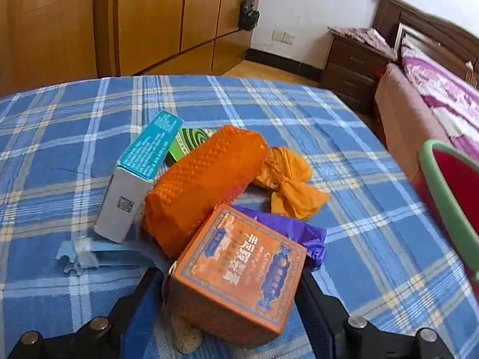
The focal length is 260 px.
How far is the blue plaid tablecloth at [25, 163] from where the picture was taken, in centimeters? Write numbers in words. eighteen centimetres
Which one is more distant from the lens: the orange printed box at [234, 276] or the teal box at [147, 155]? the teal box
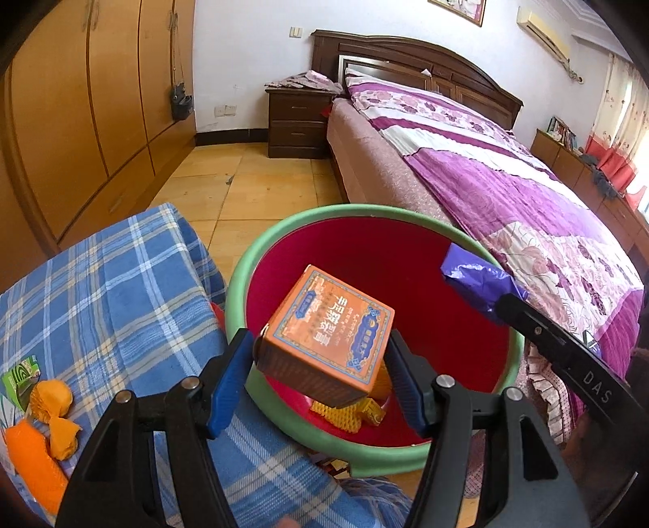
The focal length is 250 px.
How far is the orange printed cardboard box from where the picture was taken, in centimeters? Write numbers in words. nine centimetres
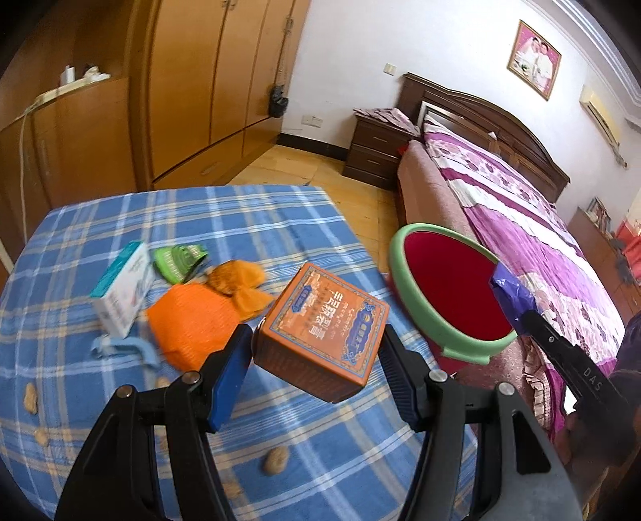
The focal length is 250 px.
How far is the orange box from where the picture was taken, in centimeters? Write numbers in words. nine centimetres
